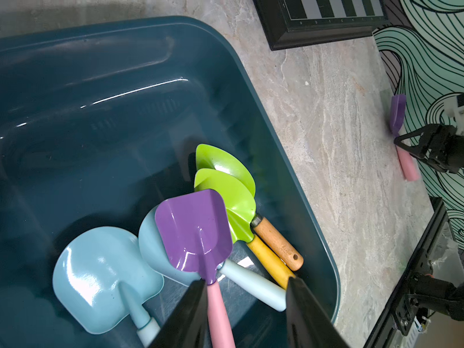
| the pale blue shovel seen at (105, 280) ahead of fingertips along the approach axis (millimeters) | 59 |
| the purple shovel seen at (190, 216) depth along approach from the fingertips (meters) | 0.09 |
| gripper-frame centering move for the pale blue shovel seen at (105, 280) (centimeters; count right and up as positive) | -13, -8 |
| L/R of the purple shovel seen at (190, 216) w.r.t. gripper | left |
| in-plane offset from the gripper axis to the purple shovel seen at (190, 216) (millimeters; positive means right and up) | -56, -33 |
